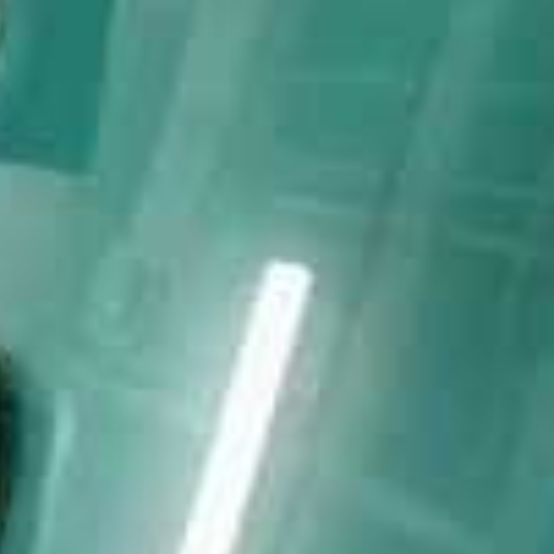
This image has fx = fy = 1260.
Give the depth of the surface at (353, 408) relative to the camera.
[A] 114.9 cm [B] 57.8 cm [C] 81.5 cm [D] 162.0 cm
[B] 57.8 cm

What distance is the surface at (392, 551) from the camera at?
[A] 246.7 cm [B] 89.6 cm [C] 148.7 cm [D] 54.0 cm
[D] 54.0 cm

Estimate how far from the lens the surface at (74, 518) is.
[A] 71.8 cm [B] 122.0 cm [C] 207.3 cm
[A] 71.8 cm

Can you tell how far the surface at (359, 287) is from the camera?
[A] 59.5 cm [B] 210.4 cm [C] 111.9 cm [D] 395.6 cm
[A] 59.5 cm

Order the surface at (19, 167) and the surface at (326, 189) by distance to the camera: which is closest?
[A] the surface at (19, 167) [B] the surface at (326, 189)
[B] the surface at (326, 189)

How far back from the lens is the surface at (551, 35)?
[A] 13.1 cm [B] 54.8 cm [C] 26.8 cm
[B] 54.8 cm

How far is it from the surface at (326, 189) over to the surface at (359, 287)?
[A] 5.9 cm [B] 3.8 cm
[A] 5.9 cm

